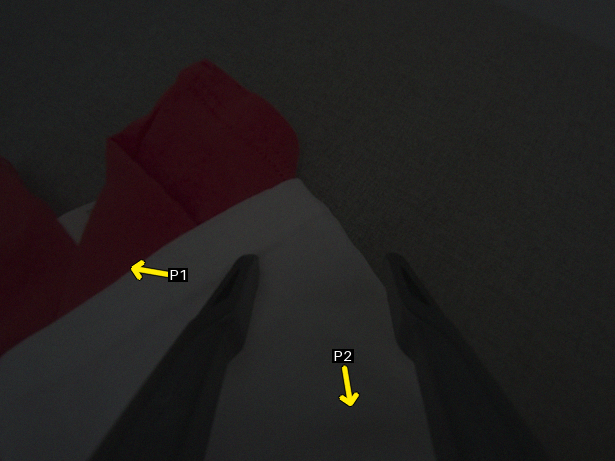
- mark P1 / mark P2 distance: 78 mm
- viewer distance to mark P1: 102 mm
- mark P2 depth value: 89 mm
